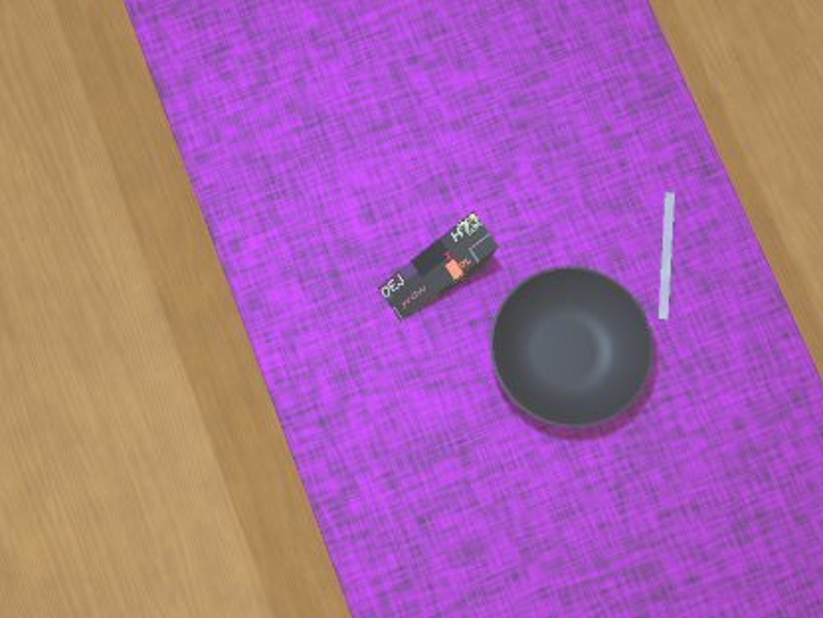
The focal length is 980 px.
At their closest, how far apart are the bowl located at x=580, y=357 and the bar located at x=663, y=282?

39 mm

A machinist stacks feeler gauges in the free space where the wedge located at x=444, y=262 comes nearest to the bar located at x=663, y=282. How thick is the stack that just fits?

178 mm

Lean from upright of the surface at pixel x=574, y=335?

90°

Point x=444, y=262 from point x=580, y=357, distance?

171 mm

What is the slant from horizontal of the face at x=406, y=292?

40°

